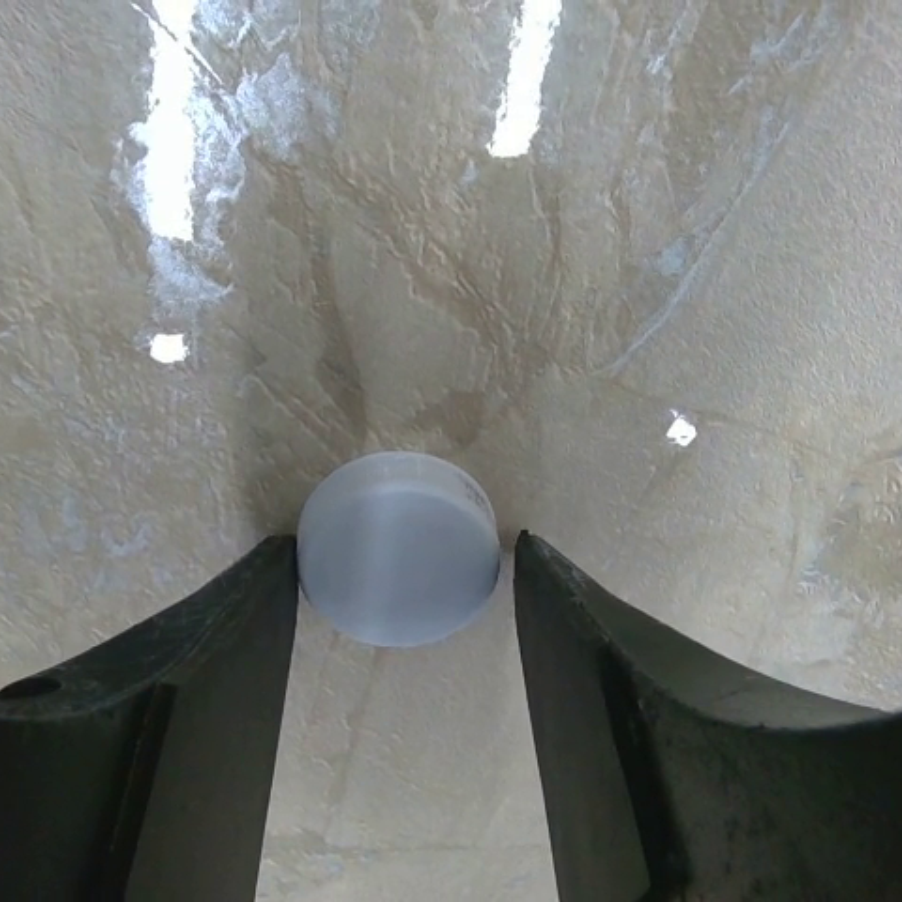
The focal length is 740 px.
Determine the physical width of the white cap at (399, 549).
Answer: About 3.9 cm.
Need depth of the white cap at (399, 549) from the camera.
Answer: Somewhere near 14.0 cm.
